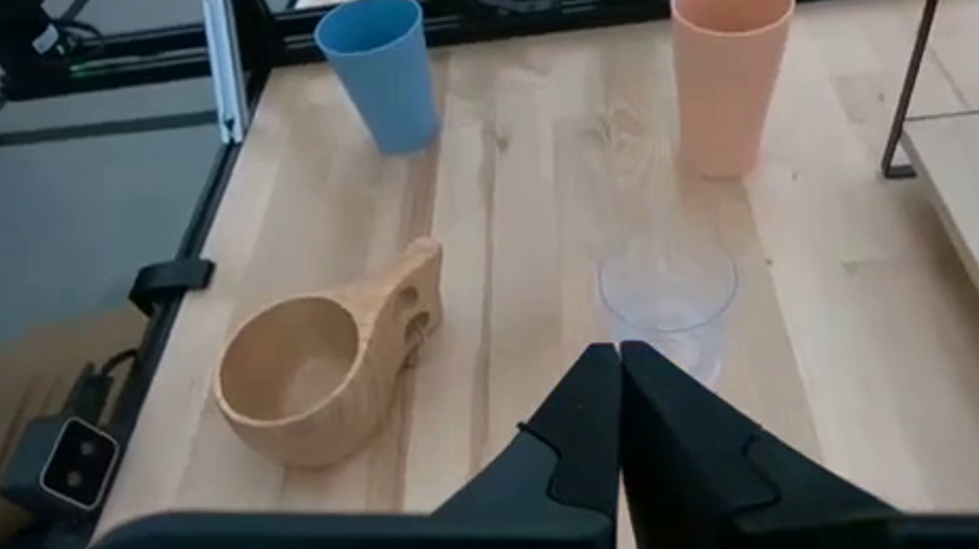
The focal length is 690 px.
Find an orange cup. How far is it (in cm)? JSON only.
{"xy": [737, 3], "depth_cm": 45.4}
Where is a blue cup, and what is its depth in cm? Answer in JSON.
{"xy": [396, 118], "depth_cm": 54.5}
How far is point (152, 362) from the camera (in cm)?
46.7
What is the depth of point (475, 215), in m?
0.518
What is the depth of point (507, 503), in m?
0.058
